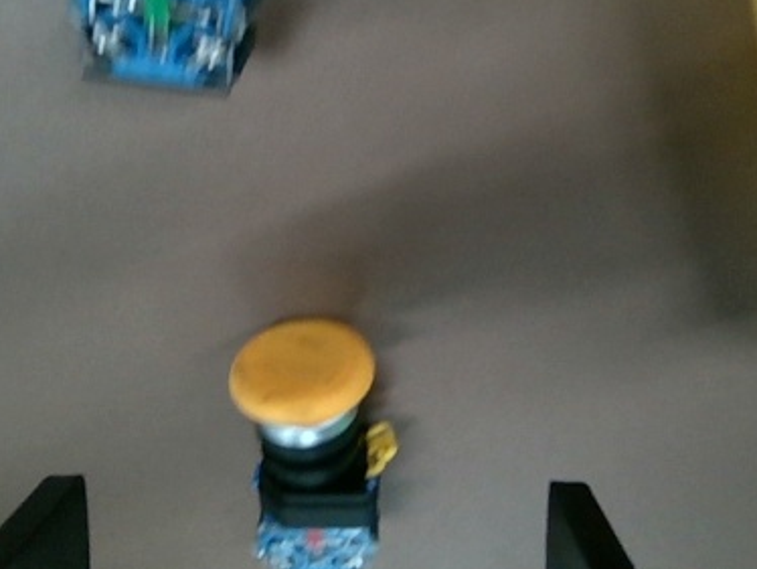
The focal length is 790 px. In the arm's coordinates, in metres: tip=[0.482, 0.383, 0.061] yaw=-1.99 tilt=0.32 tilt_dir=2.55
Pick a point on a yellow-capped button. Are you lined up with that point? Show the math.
Yellow-capped button: pixel (306, 371)
Spot straight below the gripper: (342, 377)
Error right in the image ≈ -0.009 m
Error up in the image ≈ 0.001 m
Image right, in the arm's axes = (cos(yaw), sin(yaw)) = (cos(-1.99), sin(-1.99)) = (-0.407, -0.913)
Image up, in the arm's axes = (-sin(yaw), cos(yaw)) = (0.913, -0.407)
Move = error right * image right + error up * image up = -0.009 * (-0.407, -0.913) + 0.001 * (0.913, -0.407) = (0.005, 0.008) m
Goal = tip + move = (0.482, 0.383) + (0.005, 0.008) = (0.487, 0.391) m
Length of the move = sqrt(0.005^2 + 0.008^2) = 0.009 m
Lined up (within 0.02 m)? 0.009 < 0.02, so yes
